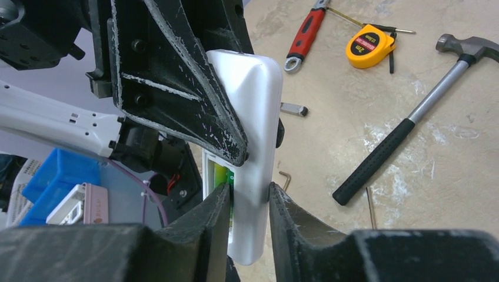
How far off are the gripper fingertips from the yellow tape measure, in mm?
=> 315mm
Current distance from fingertips to the hammer, in mm?
=> 308mm
Would the gripper have to move left or right to meet the red-handled wrench?
=> right
